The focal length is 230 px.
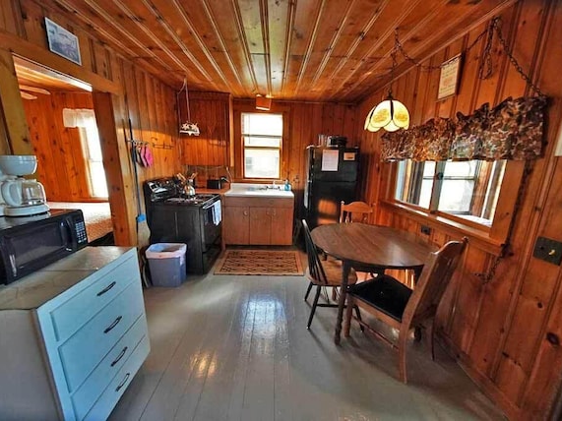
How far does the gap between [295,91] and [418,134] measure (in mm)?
1967

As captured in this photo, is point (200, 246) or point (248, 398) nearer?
point (248, 398)

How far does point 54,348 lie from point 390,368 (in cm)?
195

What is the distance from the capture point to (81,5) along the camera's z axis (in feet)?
5.05

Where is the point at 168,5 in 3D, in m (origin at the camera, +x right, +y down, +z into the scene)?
(-0.74, -1.35, 1.51)

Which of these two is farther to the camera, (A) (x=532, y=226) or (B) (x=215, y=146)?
(B) (x=215, y=146)

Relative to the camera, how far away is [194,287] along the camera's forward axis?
2.65 meters

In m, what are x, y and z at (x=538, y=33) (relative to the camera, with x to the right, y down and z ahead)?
(1.41, -0.96, 1.25)

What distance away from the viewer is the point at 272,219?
12.1ft

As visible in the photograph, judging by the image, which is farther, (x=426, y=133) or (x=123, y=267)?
(x=426, y=133)

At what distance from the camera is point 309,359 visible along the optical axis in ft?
5.66

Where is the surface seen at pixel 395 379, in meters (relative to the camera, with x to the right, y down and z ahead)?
(0.79, 1.16, 1.58)

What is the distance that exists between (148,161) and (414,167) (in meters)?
3.08

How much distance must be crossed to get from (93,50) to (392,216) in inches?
133

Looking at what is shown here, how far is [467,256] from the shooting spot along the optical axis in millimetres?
1695

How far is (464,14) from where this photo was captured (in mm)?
1527

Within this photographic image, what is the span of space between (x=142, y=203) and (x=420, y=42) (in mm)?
3190

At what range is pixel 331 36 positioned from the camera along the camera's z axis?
187cm

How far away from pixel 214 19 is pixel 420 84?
1.99m

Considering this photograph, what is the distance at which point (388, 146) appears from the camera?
9.13 feet

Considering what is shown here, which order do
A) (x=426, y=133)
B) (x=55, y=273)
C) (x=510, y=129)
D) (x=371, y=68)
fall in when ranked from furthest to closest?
(x=371, y=68)
(x=426, y=133)
(x=510, y=129)
(x=55, y=273)

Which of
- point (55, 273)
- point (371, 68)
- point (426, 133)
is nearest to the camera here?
point (55, 273)

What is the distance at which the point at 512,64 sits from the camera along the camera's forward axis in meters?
1.39
